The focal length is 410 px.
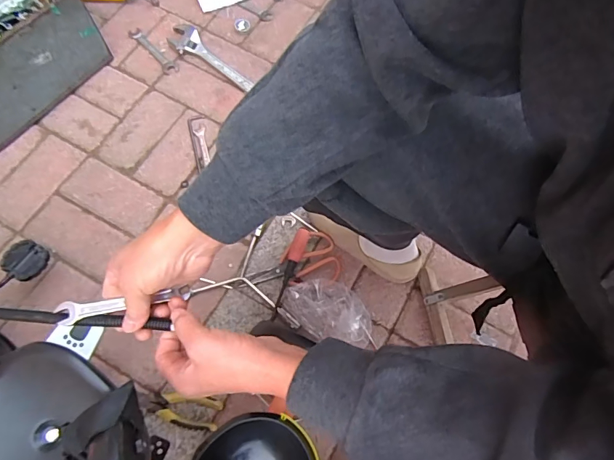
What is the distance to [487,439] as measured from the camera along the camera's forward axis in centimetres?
25.9

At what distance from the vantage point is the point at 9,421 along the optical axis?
0.387 m

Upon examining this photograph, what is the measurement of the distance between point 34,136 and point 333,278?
0.650m

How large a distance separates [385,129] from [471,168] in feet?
0.359

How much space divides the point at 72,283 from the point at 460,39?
2.422 ft

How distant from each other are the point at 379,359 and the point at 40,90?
0.839 metres

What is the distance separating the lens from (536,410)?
25.3cm

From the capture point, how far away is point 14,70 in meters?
0.728

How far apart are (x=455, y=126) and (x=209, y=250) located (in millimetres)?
247

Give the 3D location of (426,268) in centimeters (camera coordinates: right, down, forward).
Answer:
(22.7, 7.4, 76.0)

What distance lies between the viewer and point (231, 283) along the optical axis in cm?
74.5

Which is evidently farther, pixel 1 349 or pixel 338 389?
pixel 1 349

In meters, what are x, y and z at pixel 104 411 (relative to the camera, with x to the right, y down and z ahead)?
(-0.139, 0.125, 0.281)

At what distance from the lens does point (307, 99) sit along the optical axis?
299mm

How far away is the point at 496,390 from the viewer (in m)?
0.276

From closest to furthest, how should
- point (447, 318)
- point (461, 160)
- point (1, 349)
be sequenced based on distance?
point (461, 160)
point (1, 349)
point (447, 318)

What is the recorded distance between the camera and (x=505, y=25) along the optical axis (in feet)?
0.747

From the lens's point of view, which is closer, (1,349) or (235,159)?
(235,159)

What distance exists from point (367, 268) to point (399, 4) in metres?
0.554

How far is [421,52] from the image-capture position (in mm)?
256

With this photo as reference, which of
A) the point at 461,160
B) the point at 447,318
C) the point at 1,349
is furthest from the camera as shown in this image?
the point at 447,318

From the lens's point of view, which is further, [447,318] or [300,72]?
[447,318]

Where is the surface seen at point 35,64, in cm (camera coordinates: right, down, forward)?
(-49.4, -30.2, 75.4)
